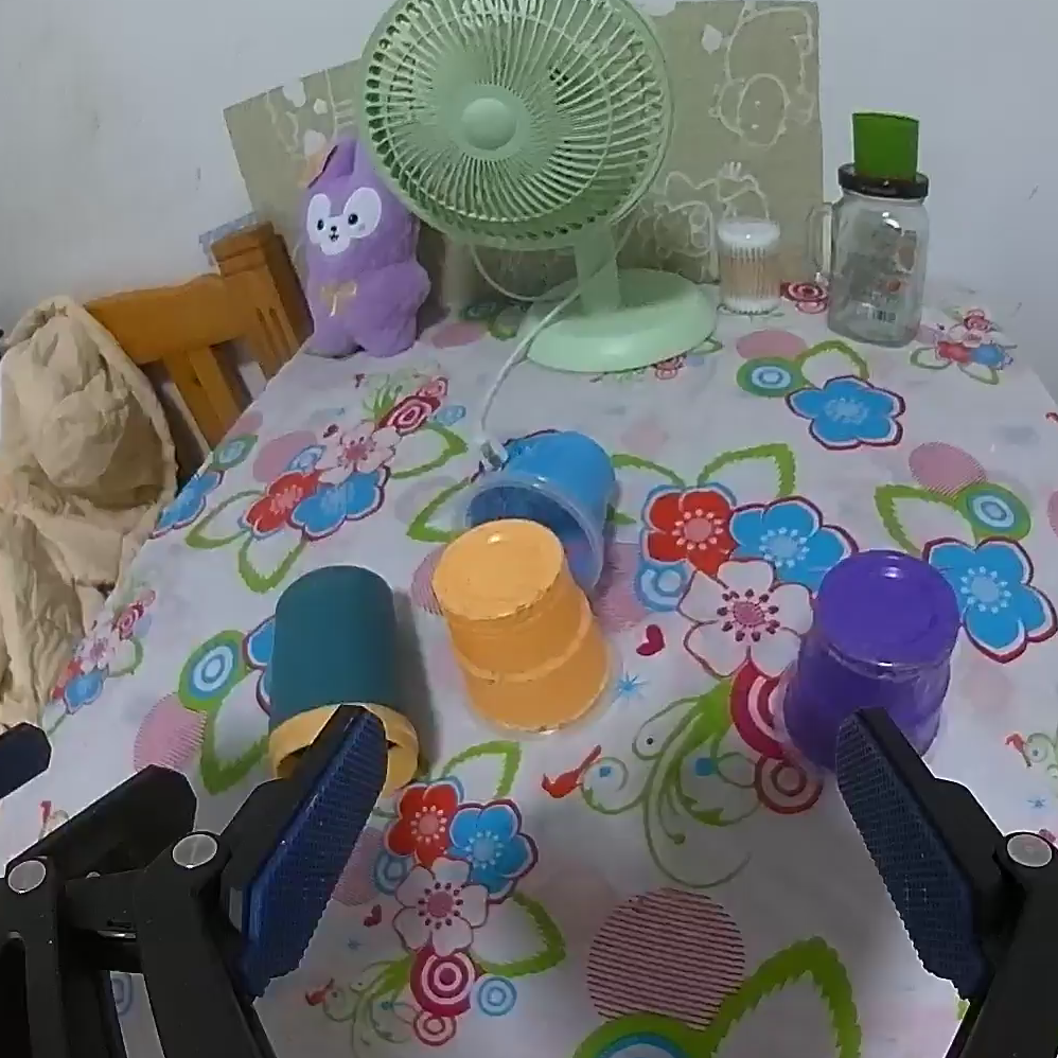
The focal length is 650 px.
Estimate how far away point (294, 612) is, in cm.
28.6
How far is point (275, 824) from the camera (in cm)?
7.5
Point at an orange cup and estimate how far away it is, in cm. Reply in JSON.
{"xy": [521, 632], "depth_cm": 24.2}
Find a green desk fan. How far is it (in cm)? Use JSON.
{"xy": [531, 155], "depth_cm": 35.5}
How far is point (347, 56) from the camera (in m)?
0.469
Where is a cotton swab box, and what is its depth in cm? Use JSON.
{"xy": [748, 266], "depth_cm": 52.4}
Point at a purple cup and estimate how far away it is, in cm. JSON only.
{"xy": [876, 653], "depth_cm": 20.1}
